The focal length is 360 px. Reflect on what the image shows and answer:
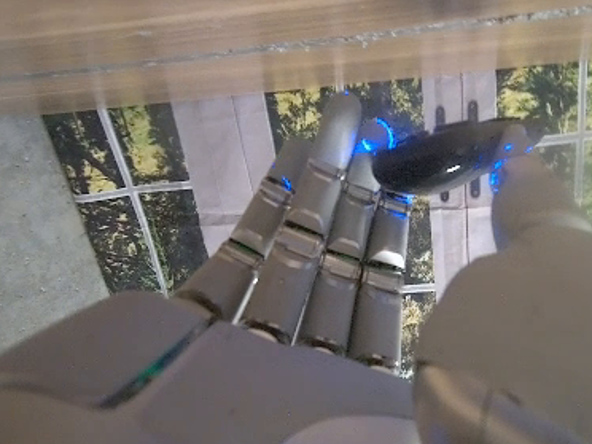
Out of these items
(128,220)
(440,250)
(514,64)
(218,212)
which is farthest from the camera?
(128,220)

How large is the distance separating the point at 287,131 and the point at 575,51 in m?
0.393

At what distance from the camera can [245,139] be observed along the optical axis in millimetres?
613

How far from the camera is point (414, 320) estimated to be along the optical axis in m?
0.581

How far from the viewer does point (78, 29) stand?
25.0 cm

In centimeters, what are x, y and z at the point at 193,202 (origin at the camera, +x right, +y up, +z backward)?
(-16.7, 2.6, -67.5)

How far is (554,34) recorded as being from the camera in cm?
27.6

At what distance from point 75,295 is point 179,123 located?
1.168 feet

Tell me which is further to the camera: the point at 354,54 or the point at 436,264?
the point at 436,264

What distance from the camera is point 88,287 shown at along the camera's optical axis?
76.6cm

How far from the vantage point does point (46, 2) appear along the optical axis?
0.677ft

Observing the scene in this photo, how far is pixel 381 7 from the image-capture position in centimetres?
21.2

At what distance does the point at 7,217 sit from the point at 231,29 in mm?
577

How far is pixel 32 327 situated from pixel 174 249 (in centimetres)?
23.4

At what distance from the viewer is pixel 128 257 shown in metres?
0.759

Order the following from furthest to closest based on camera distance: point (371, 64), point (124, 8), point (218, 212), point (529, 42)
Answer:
point (218, 212), point (371, 64), point (529, 42), point (124, 8)

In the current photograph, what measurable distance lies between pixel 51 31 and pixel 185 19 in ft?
0.258

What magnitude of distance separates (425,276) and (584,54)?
1.135 feet

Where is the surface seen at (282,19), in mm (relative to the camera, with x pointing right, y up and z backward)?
(-5, 112, -236)

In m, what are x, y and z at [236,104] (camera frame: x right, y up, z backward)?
(-0.083, 0.164, -0.603)

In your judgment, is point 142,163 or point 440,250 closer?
point 440,250

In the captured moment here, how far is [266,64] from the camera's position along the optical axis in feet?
1.191

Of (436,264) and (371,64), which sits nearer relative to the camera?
(371,64)
